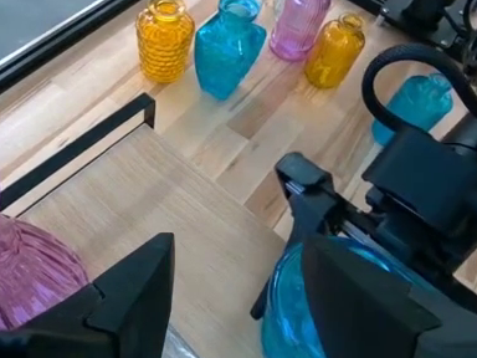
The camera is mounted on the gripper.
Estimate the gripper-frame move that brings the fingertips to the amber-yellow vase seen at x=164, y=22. 62 mm left, 69 mm up, 407 mm forward
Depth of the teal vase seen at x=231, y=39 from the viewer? 458 mm
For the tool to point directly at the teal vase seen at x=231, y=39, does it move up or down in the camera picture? up
